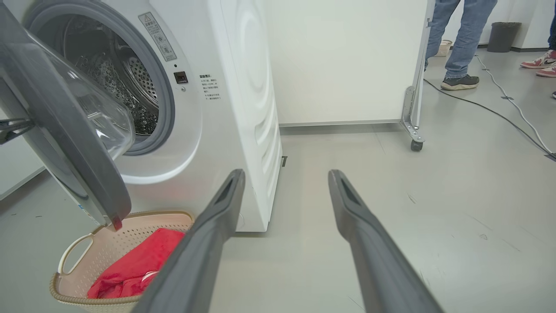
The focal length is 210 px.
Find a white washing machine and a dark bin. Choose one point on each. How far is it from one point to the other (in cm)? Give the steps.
White washing machine: pixel (234, 109), depth ≈ 40.3 cm
Dark bin: pixel (503, 37), depth ≈ 186.3 cm
Difference across the image ≈ 248.4 cm
Depth difference = 186.3 - 40.3 = 146.0 cm
Straight-line distance = √(difference across the image² + depth difference²) = √(248.4² + 146.0²) = 288.1 cm
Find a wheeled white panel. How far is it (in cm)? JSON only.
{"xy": [347, 64], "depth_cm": 85.5}
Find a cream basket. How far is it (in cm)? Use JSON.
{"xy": [149, 217], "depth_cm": 55.4}
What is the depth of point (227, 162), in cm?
46.9
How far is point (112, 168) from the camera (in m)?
0.277
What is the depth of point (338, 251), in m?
0.565
